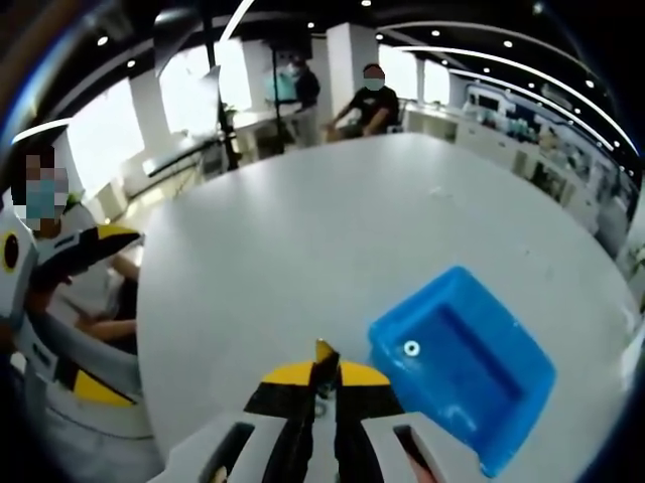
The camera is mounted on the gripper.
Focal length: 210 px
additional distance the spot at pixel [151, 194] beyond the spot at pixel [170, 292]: 2.199 m
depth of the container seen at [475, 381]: 0.146 m
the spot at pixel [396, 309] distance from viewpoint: 0.163 m
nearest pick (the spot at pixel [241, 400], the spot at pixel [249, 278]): the spot at pixel [241, 400]
